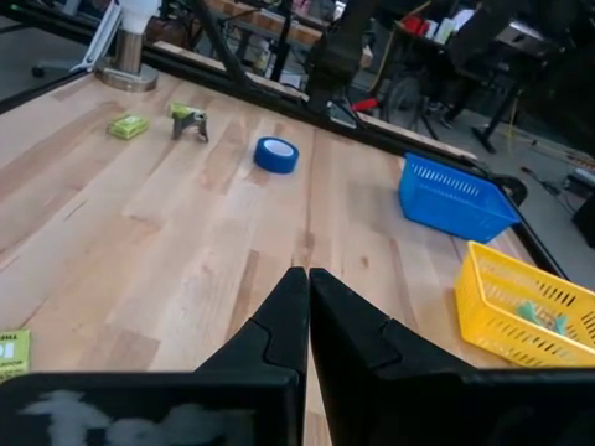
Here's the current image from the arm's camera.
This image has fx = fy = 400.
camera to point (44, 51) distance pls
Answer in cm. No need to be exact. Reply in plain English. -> Looking through the camera, point (44, 51) is about 266 centimeters away.
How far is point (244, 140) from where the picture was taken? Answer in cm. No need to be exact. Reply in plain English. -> The camera is separated from point (244, 140) by 60 centimeters.
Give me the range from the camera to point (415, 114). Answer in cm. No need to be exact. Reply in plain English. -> The camera sees point (415, 114) at a depth of 367 centimeters.
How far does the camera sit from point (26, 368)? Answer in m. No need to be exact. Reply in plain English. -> Point (26, 368) appears at a camera distance of 0.23 meters.
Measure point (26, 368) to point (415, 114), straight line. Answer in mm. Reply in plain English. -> Going straight from point (26, 368) to point (415, 114) covers 3799 millimeters.
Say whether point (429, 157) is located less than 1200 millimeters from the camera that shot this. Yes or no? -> Yes.
